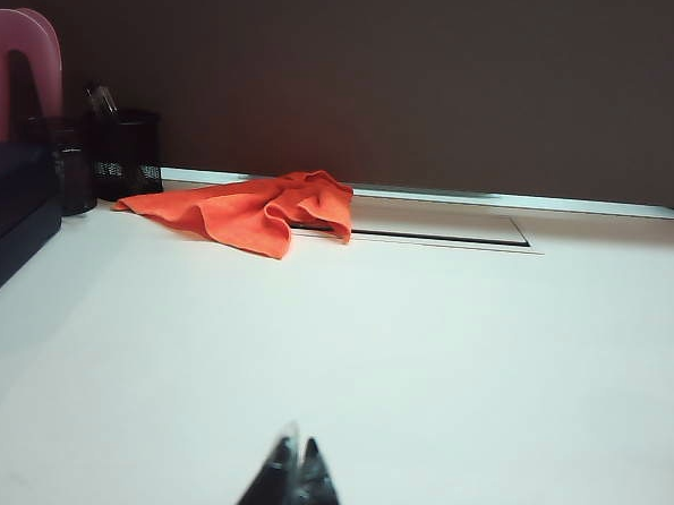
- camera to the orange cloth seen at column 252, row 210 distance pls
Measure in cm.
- 61.1cm, roughly.
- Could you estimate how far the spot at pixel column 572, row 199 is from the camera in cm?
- Approximately 72.2cm.
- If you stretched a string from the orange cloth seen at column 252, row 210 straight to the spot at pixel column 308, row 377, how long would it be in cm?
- Just about 29.1cm.
